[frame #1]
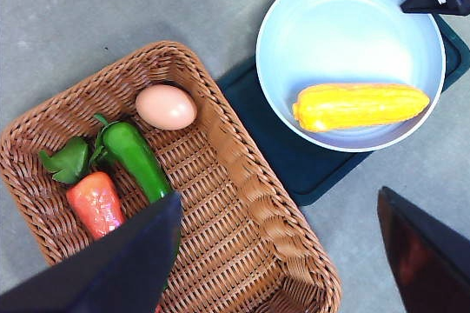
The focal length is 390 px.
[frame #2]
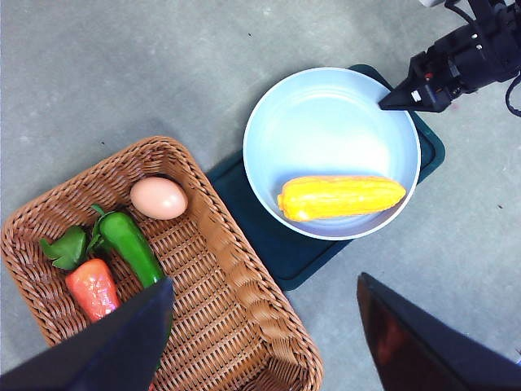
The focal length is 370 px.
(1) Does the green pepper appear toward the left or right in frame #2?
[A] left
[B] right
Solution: [A] left
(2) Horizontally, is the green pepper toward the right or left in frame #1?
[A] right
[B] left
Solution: [B] left
